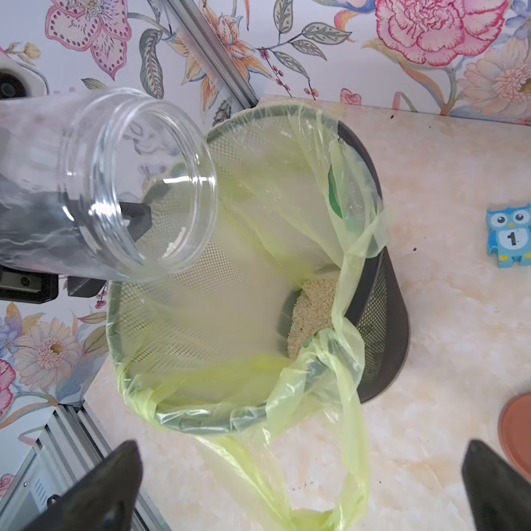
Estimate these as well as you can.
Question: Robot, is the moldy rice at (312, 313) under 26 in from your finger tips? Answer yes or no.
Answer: Yes.

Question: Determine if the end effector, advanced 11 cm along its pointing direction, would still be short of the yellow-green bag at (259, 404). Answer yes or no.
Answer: No.

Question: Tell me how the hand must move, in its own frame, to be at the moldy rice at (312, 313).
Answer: Right 0.5 in, down 5.9 in, forward 12.5 in.

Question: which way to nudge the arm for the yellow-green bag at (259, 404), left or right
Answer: Left.

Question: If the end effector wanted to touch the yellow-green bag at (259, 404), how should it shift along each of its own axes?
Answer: Left 0.9 in, down 1.9 in, forward 2.7 in.

